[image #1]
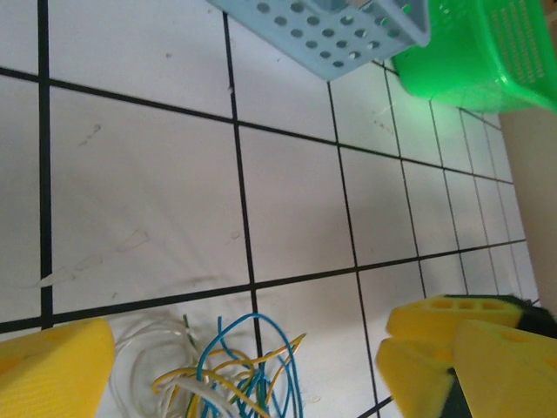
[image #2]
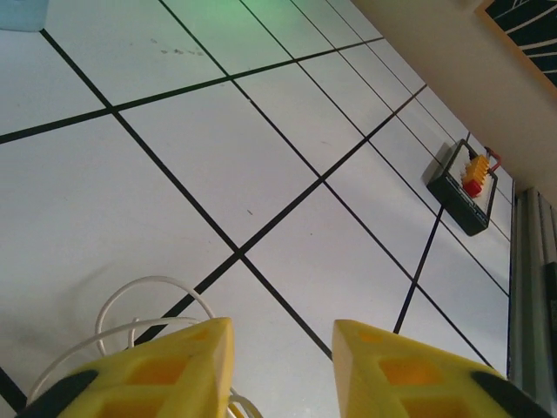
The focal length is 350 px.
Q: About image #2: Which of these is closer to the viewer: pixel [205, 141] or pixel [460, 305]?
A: Pixel [205, 141].
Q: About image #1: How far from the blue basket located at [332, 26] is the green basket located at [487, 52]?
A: ~15.1 cm
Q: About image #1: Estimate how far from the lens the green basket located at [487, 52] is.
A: Its depth is about 28.2 cm.
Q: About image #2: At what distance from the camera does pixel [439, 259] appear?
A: Its depth is about 28.4 cm.
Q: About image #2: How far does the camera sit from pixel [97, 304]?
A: Around 12.9 cm.
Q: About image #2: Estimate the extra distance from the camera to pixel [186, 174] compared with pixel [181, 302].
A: Approximately 3.7 cm.
